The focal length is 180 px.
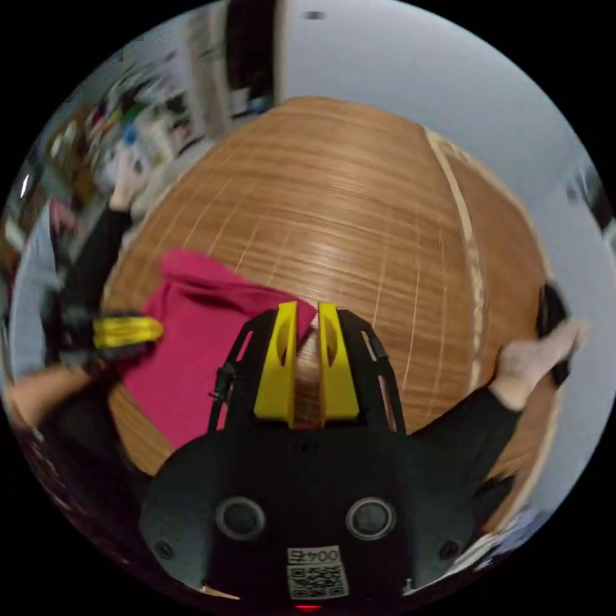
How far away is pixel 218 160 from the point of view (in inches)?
12.93

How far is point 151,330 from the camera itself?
0.249 metres

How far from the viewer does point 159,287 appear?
0.271 m

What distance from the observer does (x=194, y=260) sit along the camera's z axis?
28.2 centimetres

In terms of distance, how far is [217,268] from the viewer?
278mm

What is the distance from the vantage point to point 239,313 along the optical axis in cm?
26.9
